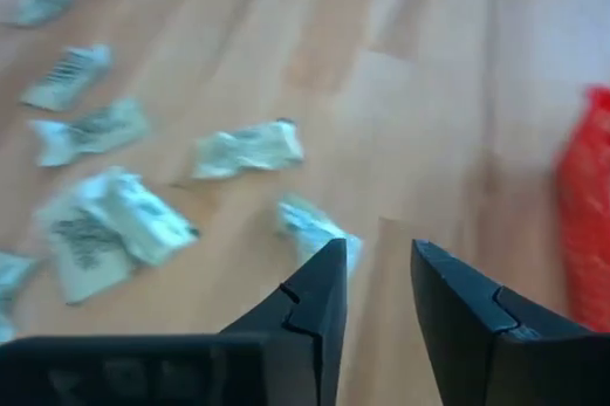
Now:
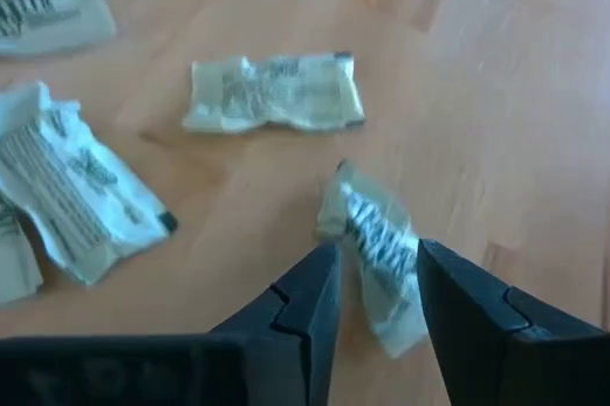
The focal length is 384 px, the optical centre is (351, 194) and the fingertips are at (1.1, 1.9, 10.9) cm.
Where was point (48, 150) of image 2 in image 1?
[127, 201]
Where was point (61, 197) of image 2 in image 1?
[136, 225]
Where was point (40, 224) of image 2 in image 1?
[129, 240]
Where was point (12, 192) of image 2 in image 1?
[113, 225]
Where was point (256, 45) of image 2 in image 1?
[231, 122]
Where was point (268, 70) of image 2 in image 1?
[241, 138]
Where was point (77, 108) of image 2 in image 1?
[137, 176]
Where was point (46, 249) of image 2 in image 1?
[134, 252]
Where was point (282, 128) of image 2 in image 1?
[250, 170]
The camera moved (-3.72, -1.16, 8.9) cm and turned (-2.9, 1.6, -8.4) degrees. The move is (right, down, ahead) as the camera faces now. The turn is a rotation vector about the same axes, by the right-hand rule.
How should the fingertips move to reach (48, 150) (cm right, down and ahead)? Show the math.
Match in image 1: (127, 201)
Lens distortion: small
Corrected for the turn = (127, 201) rotated by (2.9, -1.6, 8.4) degrees = (115, 147)
Shift in x = 115 - 48 = 67 px
Pixels from centre = 115 - 351 = -236 px
Depth = (focal length * move right - pixels from centre * move ahead) / shift = (384 * (-3.72) - (-236) * 8.9) / 67 = (-1428.48 - (-2100.4)) / 67 = 671.92 / 67 = 10.0 cm
Right of the camera = (x - centre x) * depth / focal length = (48 - 351) * 10.0 / 384 = -7.9 cm
Down from the camera = (y - centre y) * depth / focal length = (150 - 194) * 10.0 / 384 = -1.1 cm
From the fingertips = (right, down, depth) - fingertips = (-7.9, -1.1, 10.0) - (1.1, 1.9, 10.9) = (-9.0, -3.0, -0.9) cm
Between the fingers? no
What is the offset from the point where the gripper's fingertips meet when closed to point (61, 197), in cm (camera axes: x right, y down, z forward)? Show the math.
Match in image 1: (136, 225)
Lens distortion: small
Corrected for the turn = (136, 225) rotated by (2.9, -1.6, 8.4) degrees = (121, 173)
Shift in x = 121 - 61 = 60 px
Pixels from centre = 121 - 351 = -230 px
Depth = (focal length * move right - pixels from centre * move ahead) / shift = (384 * (-3.72) - (-230) * 8.9) / 60 = (-1428.48 - (-2047)) / 60 = 618.52 / 60 = 10.3 cm
Right of the camera = (x - centre x) * depth / focal length = (61 - 351) * 10.3 / 384 = -7.8 cm
Down from the camera = (y - centre y) * depth / focal length = (197 - 194) * 10.3 / 384 = 0.1 cm
From the fingertips = (right, down, depth) - fingertips = (-7.8, 0.1, 10.3) - (1.1, 1.9, 10.9) = (-8.9, -1.8, -0.6) cm
Between the fingers? no
